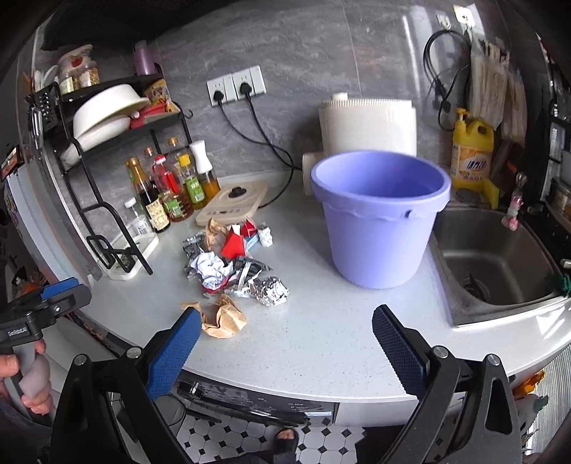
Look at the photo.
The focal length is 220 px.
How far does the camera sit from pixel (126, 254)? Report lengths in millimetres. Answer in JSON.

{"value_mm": 412}

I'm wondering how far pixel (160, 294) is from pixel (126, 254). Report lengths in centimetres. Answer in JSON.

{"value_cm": 14.0}

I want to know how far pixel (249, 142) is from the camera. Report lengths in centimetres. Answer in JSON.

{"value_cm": 61.9}

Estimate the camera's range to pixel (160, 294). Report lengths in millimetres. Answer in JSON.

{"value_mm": 388}

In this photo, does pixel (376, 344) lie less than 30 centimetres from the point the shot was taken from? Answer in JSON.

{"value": true}

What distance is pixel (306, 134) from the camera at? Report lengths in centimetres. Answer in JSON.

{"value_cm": 57.2}

